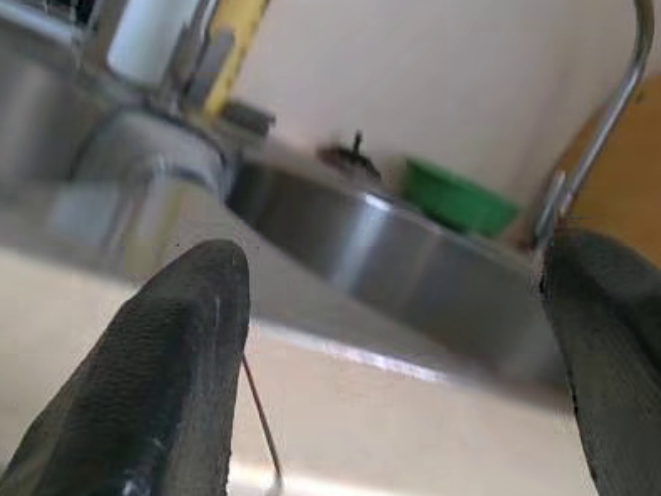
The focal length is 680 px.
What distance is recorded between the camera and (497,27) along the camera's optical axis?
763 mm

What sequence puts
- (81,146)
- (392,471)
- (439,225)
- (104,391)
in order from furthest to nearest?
1. (439,225)
2. (81,146)
3. (392,471)
4. (104,391)

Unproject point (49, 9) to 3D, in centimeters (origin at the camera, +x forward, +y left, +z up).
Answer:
(55.0, 23.2, 19.7)

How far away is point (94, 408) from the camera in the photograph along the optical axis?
0.062 metres

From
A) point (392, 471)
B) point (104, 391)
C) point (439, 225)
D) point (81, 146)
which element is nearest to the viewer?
point (104, 391)

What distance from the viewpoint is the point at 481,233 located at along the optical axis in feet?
2.323

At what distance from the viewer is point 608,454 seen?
0.267 ft

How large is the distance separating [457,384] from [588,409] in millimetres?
143

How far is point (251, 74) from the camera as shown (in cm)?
68.4

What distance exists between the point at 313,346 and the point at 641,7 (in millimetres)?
666

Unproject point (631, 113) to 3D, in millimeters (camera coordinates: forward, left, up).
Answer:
(787, -357, 160)

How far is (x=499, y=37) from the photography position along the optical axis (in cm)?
76.8

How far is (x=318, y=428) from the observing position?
0.525ft

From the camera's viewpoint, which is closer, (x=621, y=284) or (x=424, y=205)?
(x=621, y=284)

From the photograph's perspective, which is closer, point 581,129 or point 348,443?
point 348,443

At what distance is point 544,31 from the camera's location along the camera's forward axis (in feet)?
2.566

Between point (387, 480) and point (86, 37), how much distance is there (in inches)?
20.67

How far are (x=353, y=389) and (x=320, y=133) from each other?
1.875 ft

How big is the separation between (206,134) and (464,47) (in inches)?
14.87

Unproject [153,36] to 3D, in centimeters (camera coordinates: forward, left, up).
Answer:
(58.3, 15.4, 18.5)

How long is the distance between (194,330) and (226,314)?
0.046 ft

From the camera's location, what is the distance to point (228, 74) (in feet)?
2.099

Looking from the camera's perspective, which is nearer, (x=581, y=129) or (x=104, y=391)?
(x=104, y=391)
